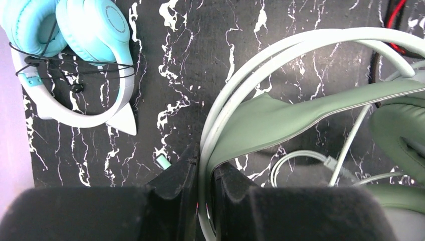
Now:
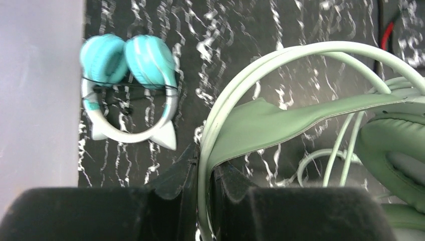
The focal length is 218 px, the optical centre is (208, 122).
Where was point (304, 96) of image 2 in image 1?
[286, 82]
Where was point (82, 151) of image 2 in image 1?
[31, 130]
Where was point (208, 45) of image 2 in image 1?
[173, 7]
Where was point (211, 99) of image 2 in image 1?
[176, 79]
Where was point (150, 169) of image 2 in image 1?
[110, 154]
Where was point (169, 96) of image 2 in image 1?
[122, 77]
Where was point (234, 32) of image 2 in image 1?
out of view
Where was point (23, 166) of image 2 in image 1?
out of view
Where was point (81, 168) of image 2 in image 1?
[33, 149]
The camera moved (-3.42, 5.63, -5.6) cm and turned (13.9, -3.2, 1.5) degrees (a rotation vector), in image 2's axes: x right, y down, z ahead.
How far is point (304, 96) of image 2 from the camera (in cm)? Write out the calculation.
Same point in image 1: (286, 82)
Lens distortion: small
Without the rotation = (286, 82) rotated by (-13.9, 3.2, -1.5) degrees = (298, 133)
Parallax in y = 133 − 96 = 37 px
Pixels from centre = 133 − 122 = 11 px
Depth = (focal length × move down − pixels from centre × move ahead) / parallax = (218 × 5.63 − 11 × (-5.6)) / 37 = (1227.34 − (-61.6)) / 37 = 1288.94 / 37 = 34.8 cm
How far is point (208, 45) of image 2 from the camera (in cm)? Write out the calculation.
Same point in image 1: (173, 7)
Lens distortion: small
Without the rotation = (173, 7) rotated by (-13.9, 3.2, -1.5) degrees = (186, 69)
Parallax in y = 69 − 45 = 24 px
Pixels from centre = 69 − 122 = -53 px
Depth = (focal length × move down − pixels from centre × move ahead) / parallax = (218 × 5.63 − (-53) × (-5.6)) / 24 = (1227.34 − 296.8) / 24 = 930.54 / 24 = 38.8 cm
